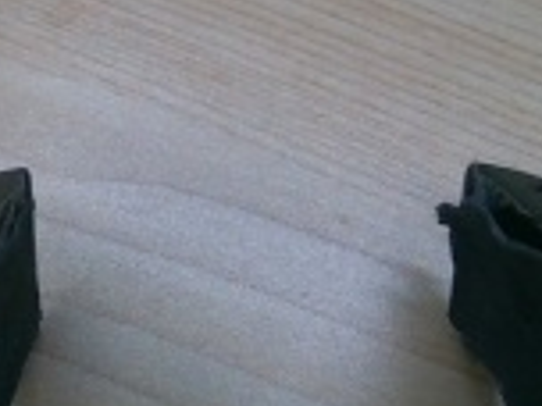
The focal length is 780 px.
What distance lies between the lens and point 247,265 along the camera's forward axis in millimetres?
112

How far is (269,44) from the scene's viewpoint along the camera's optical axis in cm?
13.2

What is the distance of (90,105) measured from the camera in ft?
0.40

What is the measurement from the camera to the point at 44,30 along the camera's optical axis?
0.424ft

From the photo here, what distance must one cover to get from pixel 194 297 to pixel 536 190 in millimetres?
47

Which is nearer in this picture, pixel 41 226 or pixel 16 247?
pixel 16 247

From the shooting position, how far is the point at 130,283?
0.11 metres

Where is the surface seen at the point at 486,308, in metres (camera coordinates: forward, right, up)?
(0.089, 0.023, -0.012)

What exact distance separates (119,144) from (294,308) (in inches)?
1.47

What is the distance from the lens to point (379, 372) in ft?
0.35

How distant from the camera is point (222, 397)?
0.337 feet

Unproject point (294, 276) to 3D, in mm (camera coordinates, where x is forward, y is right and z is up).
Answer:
(112, 3, -10)

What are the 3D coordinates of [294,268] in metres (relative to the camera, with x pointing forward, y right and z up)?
(0.113, 0.003, -0.009)

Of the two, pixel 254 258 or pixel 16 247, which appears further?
pixel 254 258

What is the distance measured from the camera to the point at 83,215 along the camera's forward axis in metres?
0.11

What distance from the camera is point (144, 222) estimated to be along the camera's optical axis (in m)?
0.11

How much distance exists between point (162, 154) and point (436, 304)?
4.6 centimetres

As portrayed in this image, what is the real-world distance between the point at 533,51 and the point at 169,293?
7.6cm

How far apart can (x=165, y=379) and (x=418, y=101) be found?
61 mm

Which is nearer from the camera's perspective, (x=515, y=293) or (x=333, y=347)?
(x=515, y=293)
